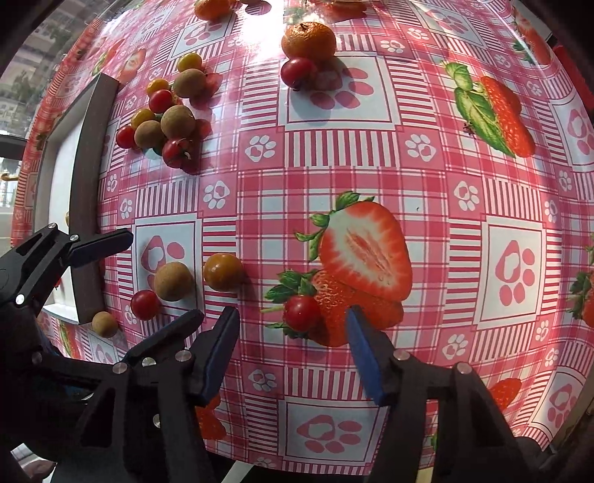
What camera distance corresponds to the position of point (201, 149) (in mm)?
136

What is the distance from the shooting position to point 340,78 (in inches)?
4.51

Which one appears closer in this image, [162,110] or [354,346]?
[354,346]

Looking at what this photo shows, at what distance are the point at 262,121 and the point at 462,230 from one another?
0.138 metres

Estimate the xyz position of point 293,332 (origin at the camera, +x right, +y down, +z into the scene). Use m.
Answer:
(0.001, 0.046, 0.128)

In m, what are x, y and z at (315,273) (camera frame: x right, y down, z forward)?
(0.013, 0.011, 0.124)

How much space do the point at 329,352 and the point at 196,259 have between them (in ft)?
0.329

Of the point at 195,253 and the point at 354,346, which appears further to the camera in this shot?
the point at 195,253

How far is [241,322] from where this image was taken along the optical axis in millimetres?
135

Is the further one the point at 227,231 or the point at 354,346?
the point at 227,231

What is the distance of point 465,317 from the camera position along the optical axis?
4.14 inches

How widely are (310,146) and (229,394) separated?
175mm

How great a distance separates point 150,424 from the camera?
54 millimetres

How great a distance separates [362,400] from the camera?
12.0 centimetres

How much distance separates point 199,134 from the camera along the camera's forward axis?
136 mm

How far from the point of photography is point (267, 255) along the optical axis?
0.129m

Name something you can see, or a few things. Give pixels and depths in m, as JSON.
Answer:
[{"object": "longan", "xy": [172, 281], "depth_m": 0.124}]

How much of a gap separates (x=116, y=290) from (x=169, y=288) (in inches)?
3.78
